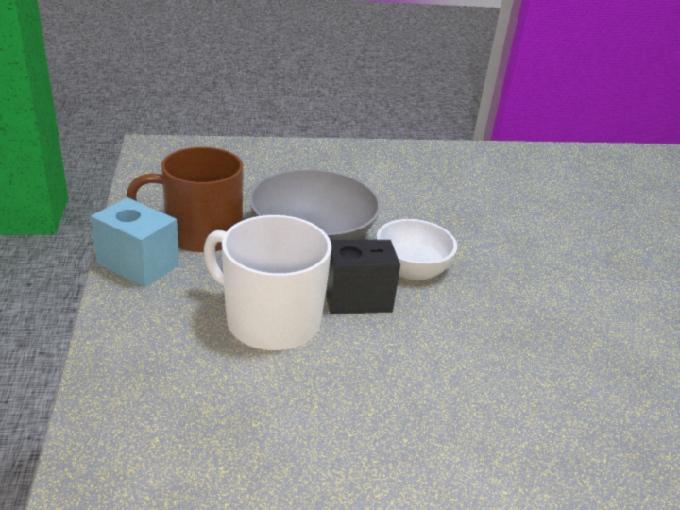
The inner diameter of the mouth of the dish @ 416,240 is 3 in.
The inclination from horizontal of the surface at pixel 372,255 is 3°.
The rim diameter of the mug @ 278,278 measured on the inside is 3 in.
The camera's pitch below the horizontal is 34°.
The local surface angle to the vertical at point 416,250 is 90°.
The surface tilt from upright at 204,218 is 0°.
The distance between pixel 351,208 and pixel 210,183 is 7 in.
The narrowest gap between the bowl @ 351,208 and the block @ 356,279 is 1 in.
